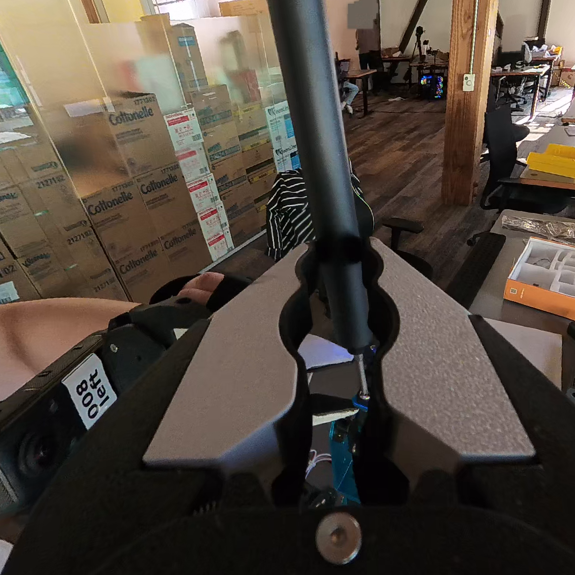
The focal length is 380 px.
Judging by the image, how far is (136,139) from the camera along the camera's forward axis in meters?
2.52

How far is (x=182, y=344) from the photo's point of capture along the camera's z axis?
0.09m

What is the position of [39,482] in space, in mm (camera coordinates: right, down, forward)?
(-112, 90, 200)

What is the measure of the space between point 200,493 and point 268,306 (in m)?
0.05

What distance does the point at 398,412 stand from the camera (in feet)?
0.23

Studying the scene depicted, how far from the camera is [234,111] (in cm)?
300.8

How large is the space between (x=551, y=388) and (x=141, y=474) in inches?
3.02

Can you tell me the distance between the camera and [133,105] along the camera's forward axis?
8.058ft

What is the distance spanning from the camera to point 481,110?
2.93 metres

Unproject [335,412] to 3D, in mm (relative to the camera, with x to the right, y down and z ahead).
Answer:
(27, 66, 201)

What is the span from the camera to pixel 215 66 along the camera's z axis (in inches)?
109.63

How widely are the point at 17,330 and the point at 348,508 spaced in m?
0.44

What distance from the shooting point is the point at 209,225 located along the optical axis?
3.11 metres

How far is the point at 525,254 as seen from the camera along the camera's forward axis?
4.218 ft

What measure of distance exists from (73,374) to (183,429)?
189 mm

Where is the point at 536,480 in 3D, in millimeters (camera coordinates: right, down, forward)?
(40, 31, 56)
